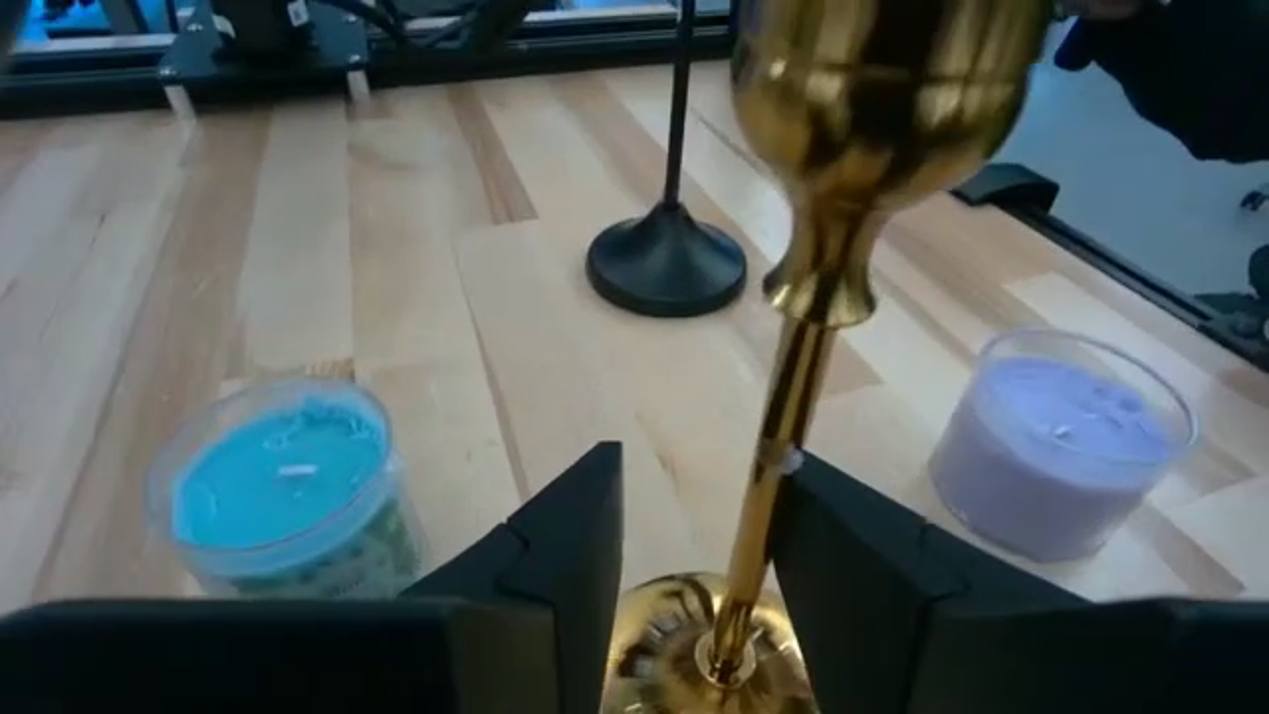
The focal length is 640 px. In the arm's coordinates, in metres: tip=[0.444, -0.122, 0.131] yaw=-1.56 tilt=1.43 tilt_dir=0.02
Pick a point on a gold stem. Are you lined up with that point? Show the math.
Gold stem: pixel (778, 467)
Going straight down, the gripper lands at: (703, 676)
Error right in the picture: about 0.010 m
Error up in the picture: about -0.018 m, after correcting for the viewing angle (in raw pixels, the point is above the landing spot)
Picture right, in the arm's axes = (cos(yaw), sin(yaw)) = (cos(-1.56), sin(-1.56)) = (0.011, -1.000)
Picture up, in the arm's axes = (-sin(yaw), cos(yaw)) = (1.000, 0.011)
Move = error right * picture right + error up * picture up = 0.010 * (0.011, -1.000) + (-0.018) * (1.000, 0.011) = (-0.018, -0.010) m
Target = tip + move = (0.444, -0.122) + (-0.018, -0.010) = (0.426, -0.132) m
Distance to move = sqrt((-0.018)^2 + (-0.010)^2) = 0.021 m
Lined up (within 0.02 m)? 0.021 >= 0.02, so no
